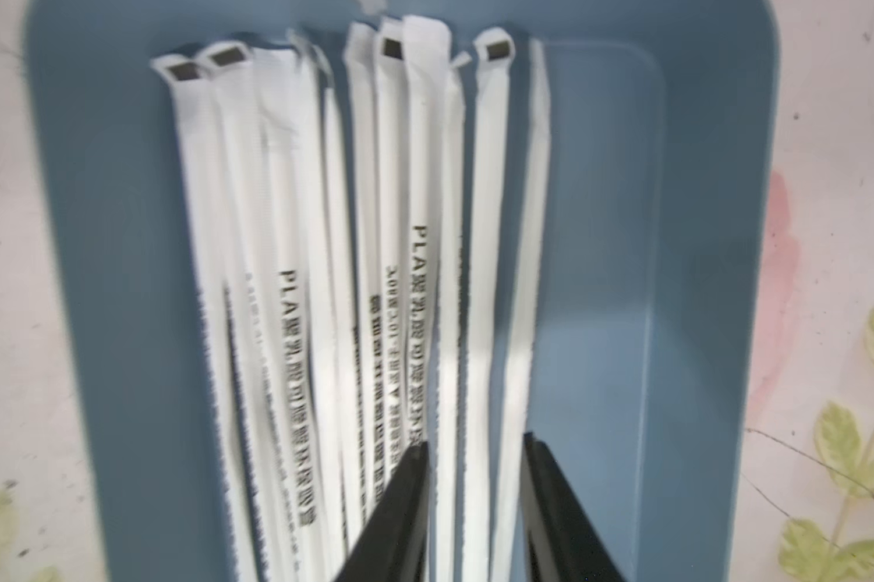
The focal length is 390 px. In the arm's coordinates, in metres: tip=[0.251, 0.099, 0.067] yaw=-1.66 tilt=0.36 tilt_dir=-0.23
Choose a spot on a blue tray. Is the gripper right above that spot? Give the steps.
Blue tray: pixel (653, 21)
Going straight down, the gripper lands at: (465, 375)
Error right in the image ≈ 0.057 m
Error up in the image ≈ 0.114 m
Image right, in the arm's axes = (cos(yaw), sin(yaw)) = (cos(-1.66), sin(-1.66)) = (-0.089, -0.996)
Image up, in the arm's axes = (-sin(yaw), cos(yaw)) = (0.996, -0.089)
Move = error right × image right + error up × image up = 0.057 × (-0.089, -0.996) + 0.114 × (0.996, -0.089) = (0.108, -0.067) m
Goal = tip + move = (0.251, 0.099) + (0.108, -0.067) = (0.359, 0.032) m
Length of the move = √(0.108² + (-0.067)²) = 0.127 m
Lined up (within 0.02 m)? 0.127 ≥ 0.02, so no
